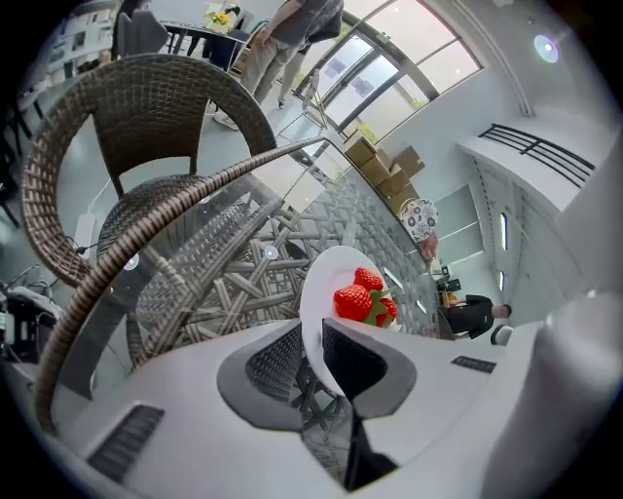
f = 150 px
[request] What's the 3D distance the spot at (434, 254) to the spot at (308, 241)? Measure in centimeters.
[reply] 510.9 centimeters.
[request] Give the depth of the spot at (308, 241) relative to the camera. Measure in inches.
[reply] 6.5 inches.
